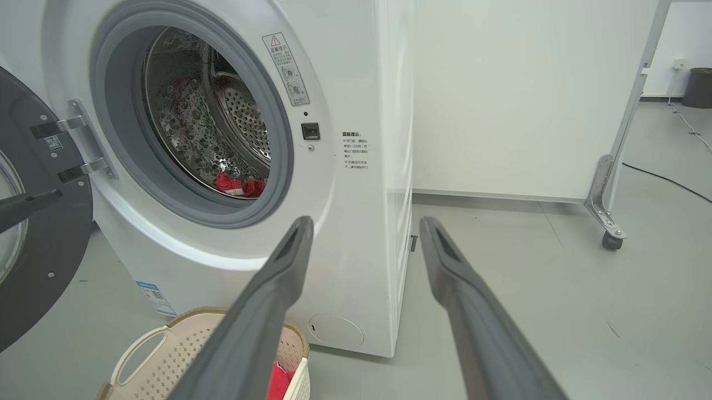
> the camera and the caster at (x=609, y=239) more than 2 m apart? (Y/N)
N
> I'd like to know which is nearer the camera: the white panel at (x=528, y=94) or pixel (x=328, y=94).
pixel (x=328, y=94)
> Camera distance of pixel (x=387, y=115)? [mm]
roughly 313 mm
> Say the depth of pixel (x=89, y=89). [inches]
roughly 15.5 in
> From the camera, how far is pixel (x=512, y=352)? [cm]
roughly 6.5 cm
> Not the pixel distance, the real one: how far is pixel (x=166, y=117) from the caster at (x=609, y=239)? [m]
roughly 1.162 m
